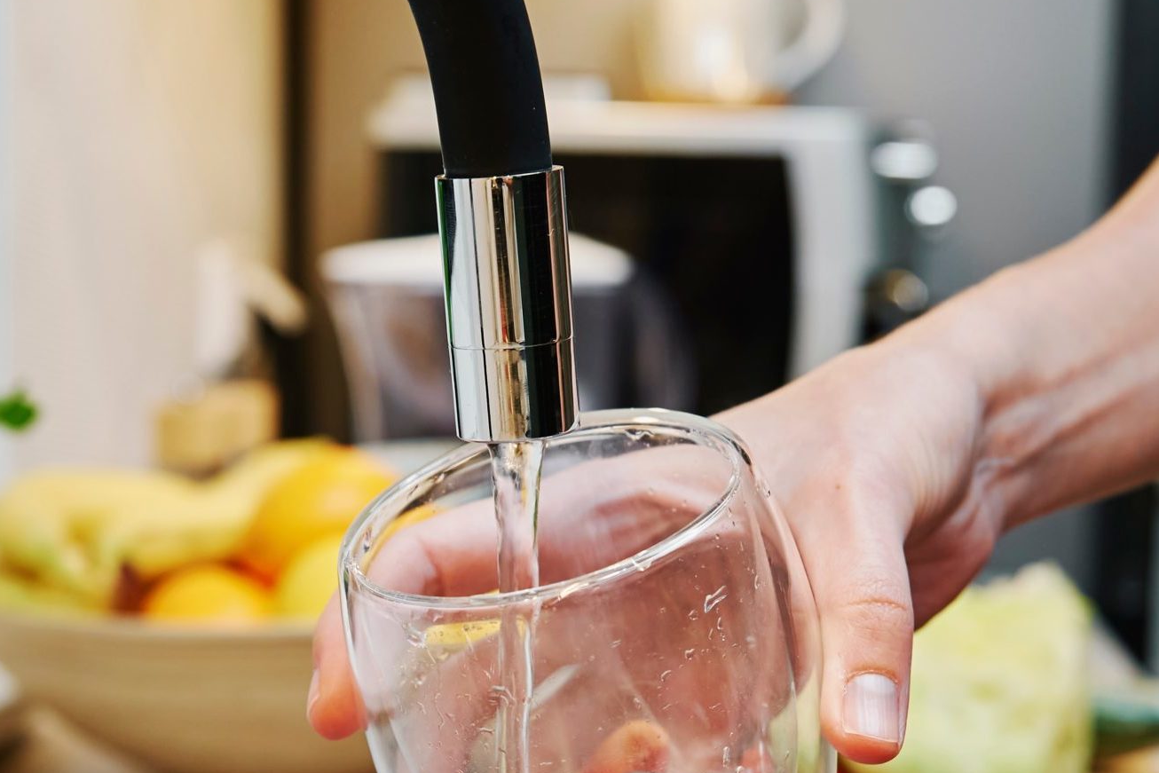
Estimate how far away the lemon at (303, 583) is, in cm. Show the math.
Opposite edges: (339, 533), (283, 620)
Actual span ≈ 5.1 cm
Apparent span = sqrt((339 - 283)^2 + (620 - 533)^2) = 103 px
Focal length ≈ 1680 px
Distance from the camera = focal length * actual span / apparent span = 1680 * 5.1 / 103 = 83.2 cm
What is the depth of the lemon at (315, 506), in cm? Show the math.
Opposite edges: (241, 562), (379, 461)
Actual span ≈ 8.9 cm
Apparent span = sqrt((379 - 241)^2 + (562 - 461)^2) = 171 px
Distance from the camera = focal length * actual span / apparent span = 1680 * 8.9 / 171 = 87.4 cm
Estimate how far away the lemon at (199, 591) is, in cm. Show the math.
Opposite edges: (145, 599), (272, 603)
Actual span ≈ 6.5 cm
Apparent span = sqrt((272 - 145)^2 + (603 - 599)^2) = 127 px
Distance from the camera = focal length * actual span / apparent span = 1680 * 6.5 / 127 = 86.0 cm
